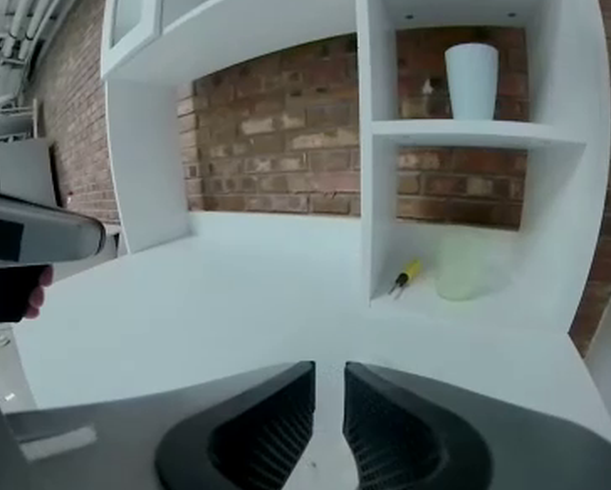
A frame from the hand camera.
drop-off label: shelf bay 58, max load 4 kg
<question>Camera distance of the white cup located at (474, 79)? Roughly is fine.</question>
<answer>Depth: 27 centimeters.</answer>
<question>Looking at this photo, what's the depth of the surface at (417, 333)? Roughly is fine.</question>
<answer>Depth: 29 centimeters.</answer>
<question>Tell me the distance between the camera and the surface at (173, 51). Roughly is fine.</question>
<answer>It's 48 centimeters away.</answer>
<question>Give the depth of the surface at (344, 344) relative to the camera. Roughly is fine.</question>
<answer>The surface at (344, 344) sits about 29 centimeters away.</answer>
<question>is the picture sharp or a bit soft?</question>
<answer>it's a bit soft, with fine details looking slightly blurry.</answer>
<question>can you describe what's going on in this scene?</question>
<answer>a gripper with two dark jaws is pointed at a white desk with shelving, set against a brick wall. a couple of cup-like containers and a small hand tool sit in the shelves on the right, and part of someone's hand shows at the left edge.</answer>
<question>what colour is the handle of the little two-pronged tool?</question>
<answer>it's mostly yellow with some black.</answer>
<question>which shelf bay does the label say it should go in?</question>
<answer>it should go in shelf bay 58.</answer>
